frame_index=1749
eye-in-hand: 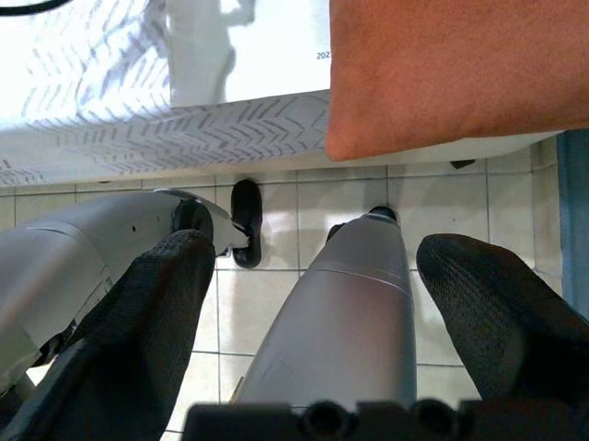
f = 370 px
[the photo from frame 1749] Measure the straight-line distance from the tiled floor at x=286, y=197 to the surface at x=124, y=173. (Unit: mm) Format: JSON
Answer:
{"answer_mm": 306}
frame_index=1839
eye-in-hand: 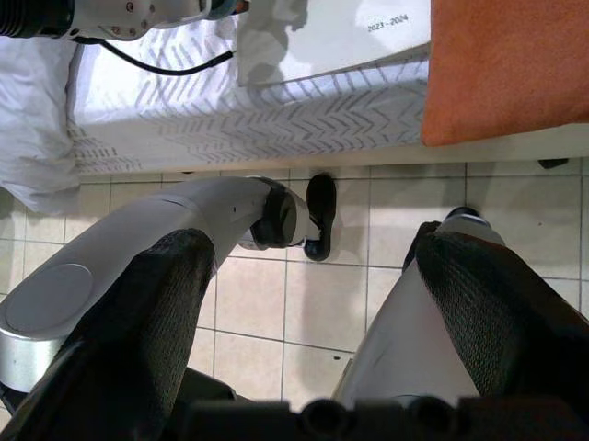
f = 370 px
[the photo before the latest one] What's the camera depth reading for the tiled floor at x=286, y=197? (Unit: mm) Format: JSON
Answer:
{"answer_mm": 761}
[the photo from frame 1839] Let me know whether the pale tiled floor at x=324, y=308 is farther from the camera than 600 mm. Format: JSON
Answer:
{"answer": true}
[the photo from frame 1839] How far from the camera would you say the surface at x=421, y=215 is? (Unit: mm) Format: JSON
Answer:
{"answer_mm": 724}
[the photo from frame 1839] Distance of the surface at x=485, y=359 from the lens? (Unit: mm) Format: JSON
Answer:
{"answer_mm": 74}
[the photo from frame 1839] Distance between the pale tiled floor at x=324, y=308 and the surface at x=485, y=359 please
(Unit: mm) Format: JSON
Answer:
{"answer_mm": 756}
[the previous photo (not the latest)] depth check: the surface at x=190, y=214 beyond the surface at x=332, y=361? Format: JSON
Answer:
{"answer": true}
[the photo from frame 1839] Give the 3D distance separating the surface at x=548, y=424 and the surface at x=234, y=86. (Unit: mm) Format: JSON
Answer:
{"answer_mm": 395}
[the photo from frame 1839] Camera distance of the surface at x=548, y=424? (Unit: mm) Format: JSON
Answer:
{"answer_mm": 47}
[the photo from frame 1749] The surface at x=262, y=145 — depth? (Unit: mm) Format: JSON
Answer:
{"answer_mm": 462}
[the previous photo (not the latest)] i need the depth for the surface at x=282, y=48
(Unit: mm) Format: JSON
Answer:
{"answer_mm": 313}
